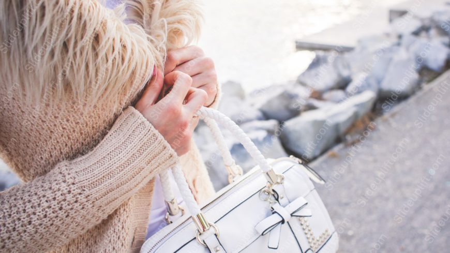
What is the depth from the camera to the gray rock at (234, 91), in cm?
354.9
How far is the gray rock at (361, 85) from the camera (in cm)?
345.1
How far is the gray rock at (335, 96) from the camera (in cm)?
353.1
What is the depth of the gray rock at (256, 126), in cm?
297.1
